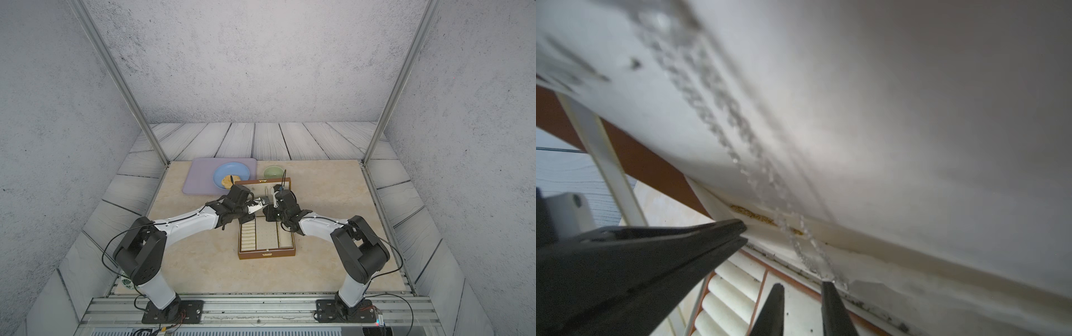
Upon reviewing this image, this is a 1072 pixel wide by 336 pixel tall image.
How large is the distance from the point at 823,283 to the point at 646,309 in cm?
7.2

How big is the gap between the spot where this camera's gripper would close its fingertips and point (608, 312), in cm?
7.4

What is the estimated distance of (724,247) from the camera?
103mm

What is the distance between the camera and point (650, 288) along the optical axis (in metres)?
0.07

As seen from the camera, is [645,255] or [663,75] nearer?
[663,75]

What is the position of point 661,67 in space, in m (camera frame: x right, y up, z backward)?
(-0.034, 0.025, -0.046)

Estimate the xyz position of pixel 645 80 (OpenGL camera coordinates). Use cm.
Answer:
(-4.2, 2.4, -5.0)

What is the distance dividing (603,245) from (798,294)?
110 mm

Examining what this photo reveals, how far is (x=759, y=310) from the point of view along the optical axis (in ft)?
0.42

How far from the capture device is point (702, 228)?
0.330ft

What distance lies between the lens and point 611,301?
63mm

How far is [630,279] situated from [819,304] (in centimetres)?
10.3

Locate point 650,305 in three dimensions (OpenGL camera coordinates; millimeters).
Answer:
(-57, -45, -70)

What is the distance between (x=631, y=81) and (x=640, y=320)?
0.07 m

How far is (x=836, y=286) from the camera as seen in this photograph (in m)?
0.12

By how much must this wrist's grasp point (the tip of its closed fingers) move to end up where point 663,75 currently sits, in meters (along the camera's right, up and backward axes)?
(-0.035, 0.074, 0.048)

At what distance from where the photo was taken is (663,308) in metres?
0.07

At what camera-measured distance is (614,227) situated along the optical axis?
8.6cm

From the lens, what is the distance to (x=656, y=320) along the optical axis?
0.07m

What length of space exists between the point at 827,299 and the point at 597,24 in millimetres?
106
